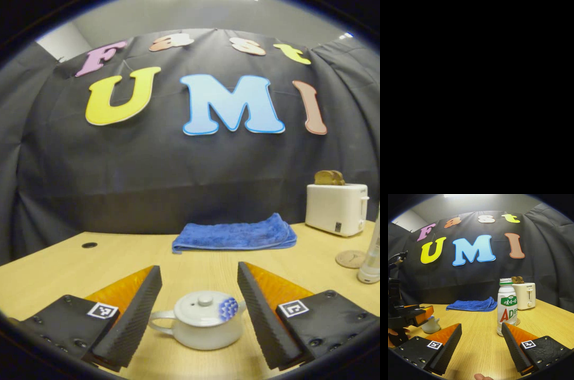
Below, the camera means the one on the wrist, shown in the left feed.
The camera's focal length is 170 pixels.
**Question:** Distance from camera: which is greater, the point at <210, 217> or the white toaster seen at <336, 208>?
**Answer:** The point at <210, 217>

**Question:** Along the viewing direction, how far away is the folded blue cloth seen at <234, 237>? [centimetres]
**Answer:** 44.3 centimetres

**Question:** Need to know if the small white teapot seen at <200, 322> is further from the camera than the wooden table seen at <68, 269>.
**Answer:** No

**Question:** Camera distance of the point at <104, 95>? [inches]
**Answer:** 21.4 inches

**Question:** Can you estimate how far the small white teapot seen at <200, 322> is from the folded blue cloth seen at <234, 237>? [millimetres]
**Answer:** 360 millimetres

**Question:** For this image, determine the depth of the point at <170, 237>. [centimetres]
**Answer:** 57.5 centimetres

